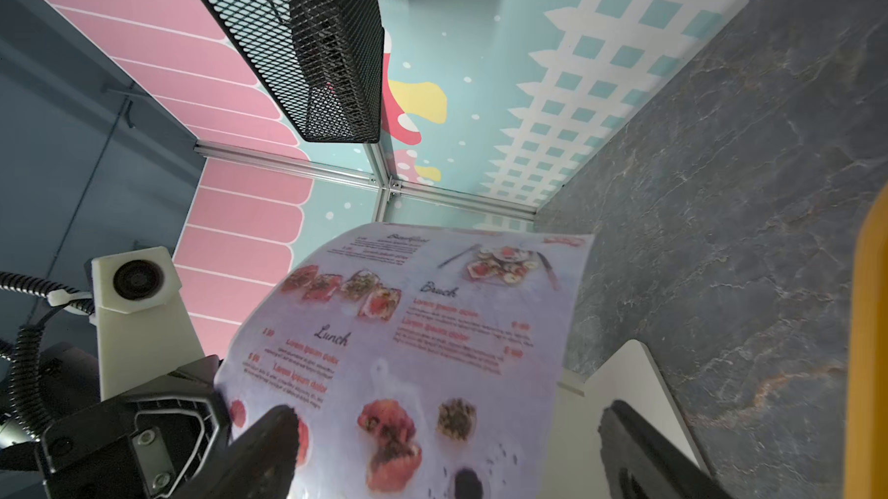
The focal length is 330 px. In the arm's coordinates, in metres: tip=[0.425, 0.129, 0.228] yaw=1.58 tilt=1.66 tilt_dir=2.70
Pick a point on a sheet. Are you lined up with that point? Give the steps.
Sheet: at (435, 338)
Where the gripper would land, going straight down: (454, 431)
Offset right in the image ≈ 0.018 m, ignoring height (the point only appears left of the landing spot because of the viewpoint)
Offset up in the image ≈ 0.019 m
Image right, in the arm's axes = (cos(yaw), sin(yaw)) = (cos(1.58), sin(1.58)) = (-0.009, 1.000)
Image up, in the arm's axes = (-sin(yaw), cos(yaw)) = (-1.000, -0.009)
Move = offset right · image right + offset up · image up = 0.018 · (-0.009, 1.000) + 0.019 · (-1.000, -0.009) = (-0.019, 0.018) m
New position = tip + move = (0.425, 0.129) + (-0.019, 0.018) = (0.406, 0.147) m
Length of the move = √((-0.019)² + 0.018²) = 0.026 m
Lined up (within 0.02 m)? 0.026 ≥ 0.02, so no
